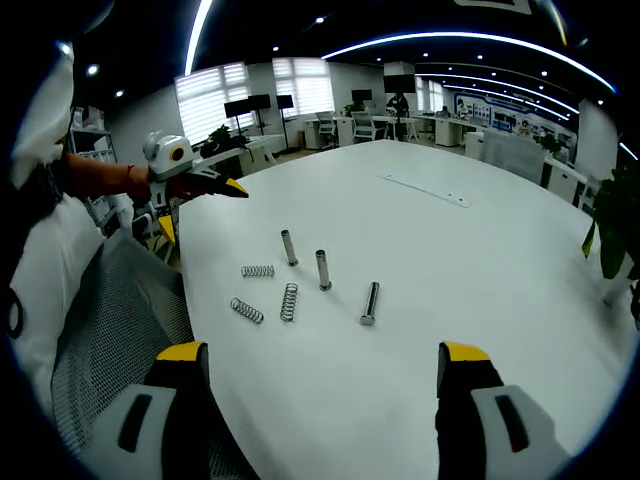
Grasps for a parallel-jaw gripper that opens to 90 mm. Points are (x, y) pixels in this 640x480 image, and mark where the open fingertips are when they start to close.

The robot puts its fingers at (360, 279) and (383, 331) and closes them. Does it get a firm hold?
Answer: No

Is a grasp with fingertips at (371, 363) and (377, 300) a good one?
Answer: No

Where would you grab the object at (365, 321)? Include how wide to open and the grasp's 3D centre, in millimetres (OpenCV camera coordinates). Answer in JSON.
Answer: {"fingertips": [[370, 333], [371, 278]], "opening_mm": 85, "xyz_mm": [58, 68, 248]}

